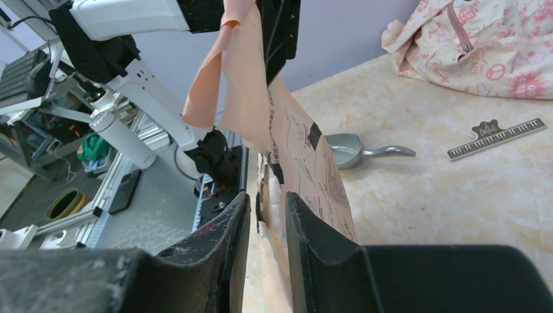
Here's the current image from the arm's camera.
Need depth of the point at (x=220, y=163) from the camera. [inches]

About 25.9 inches

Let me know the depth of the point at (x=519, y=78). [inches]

About 18.8 inches

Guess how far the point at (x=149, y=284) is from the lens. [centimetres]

About 3.8 centimetres

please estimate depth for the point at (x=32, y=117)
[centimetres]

About 312.9 centimetres

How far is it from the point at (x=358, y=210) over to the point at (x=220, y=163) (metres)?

About 0.329 metres

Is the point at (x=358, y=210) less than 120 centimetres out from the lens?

Yes

